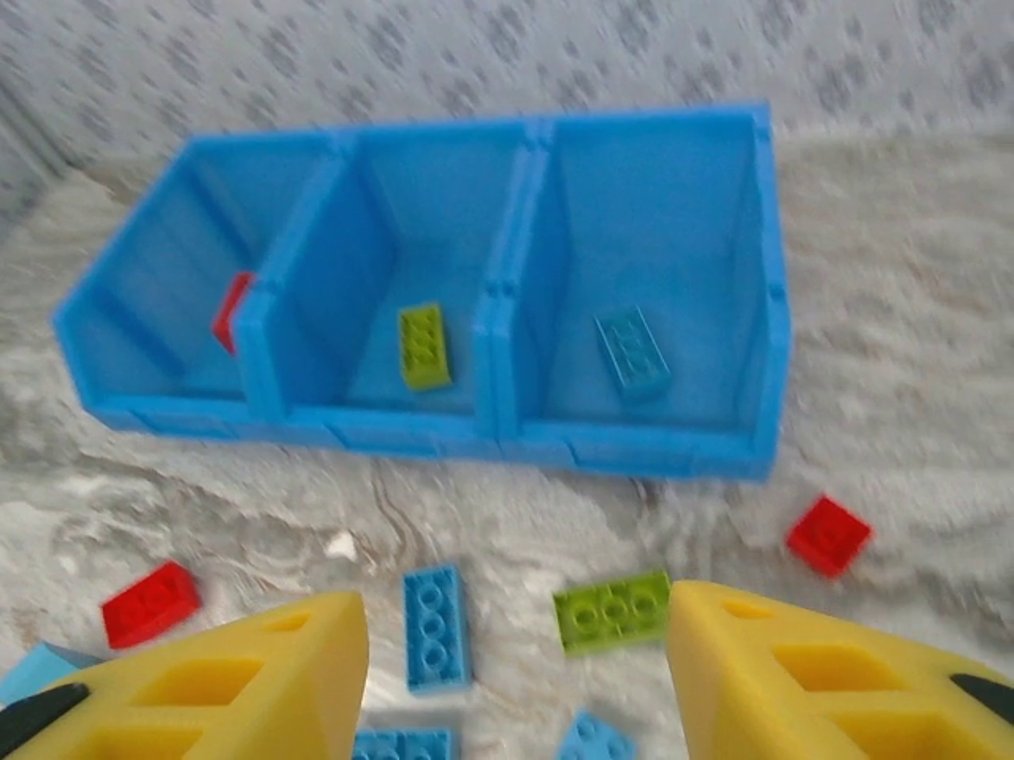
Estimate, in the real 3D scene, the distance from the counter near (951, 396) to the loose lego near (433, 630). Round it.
35cm
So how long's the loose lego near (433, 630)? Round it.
6cm
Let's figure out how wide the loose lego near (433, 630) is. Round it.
4cm
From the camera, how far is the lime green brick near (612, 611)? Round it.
33cm
